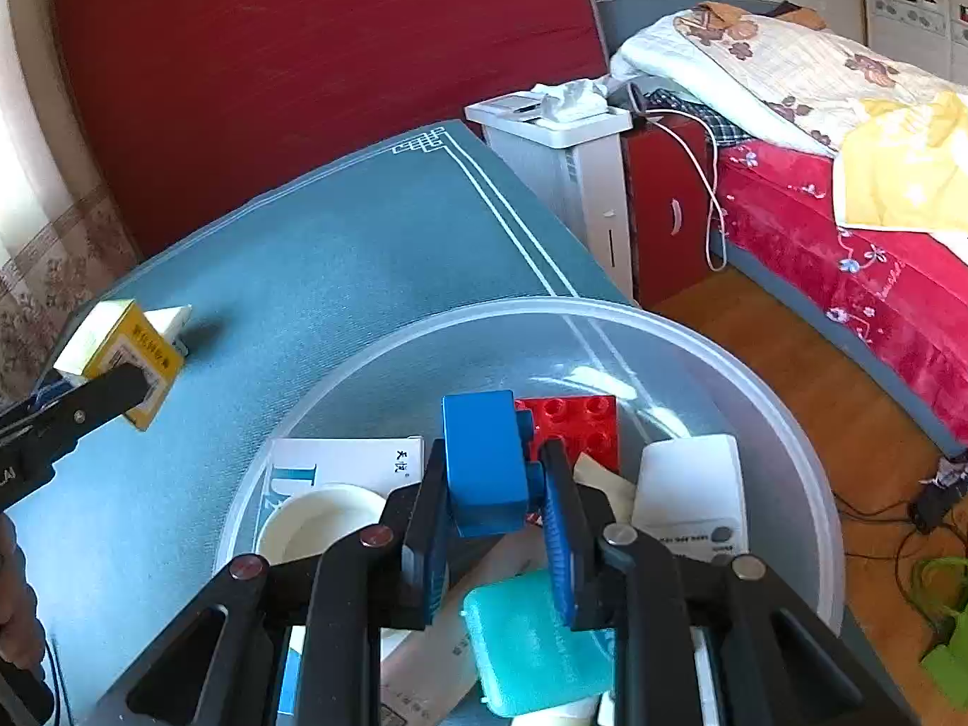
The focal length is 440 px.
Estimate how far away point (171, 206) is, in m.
0.99
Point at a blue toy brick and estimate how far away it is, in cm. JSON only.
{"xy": [486, 460], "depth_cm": 10.5}
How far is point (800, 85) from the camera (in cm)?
85.3
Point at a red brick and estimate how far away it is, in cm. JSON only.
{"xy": [581, 421], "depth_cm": 16.1}
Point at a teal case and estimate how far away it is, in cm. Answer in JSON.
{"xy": [535, 644], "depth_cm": 8.8}
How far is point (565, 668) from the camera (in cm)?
8.3
